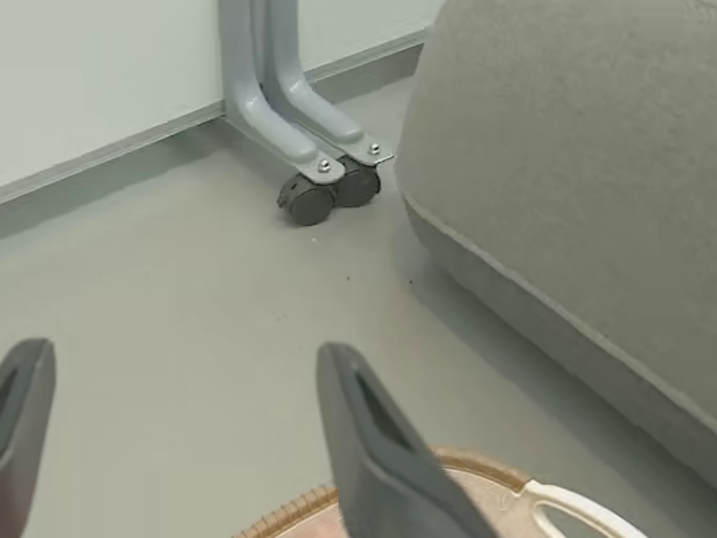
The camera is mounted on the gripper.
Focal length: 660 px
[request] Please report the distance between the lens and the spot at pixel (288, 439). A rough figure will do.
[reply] The spot at pixel (288, 439) sits about 56 cm away.
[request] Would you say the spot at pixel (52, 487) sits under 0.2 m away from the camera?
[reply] No.
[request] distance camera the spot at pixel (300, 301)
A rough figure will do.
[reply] 68 cm or so.
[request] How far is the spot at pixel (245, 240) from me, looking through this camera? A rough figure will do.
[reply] Estimated at 75 cm.
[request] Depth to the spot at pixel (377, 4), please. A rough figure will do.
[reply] Looks like 92 cm.
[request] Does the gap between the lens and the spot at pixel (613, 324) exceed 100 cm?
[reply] No.
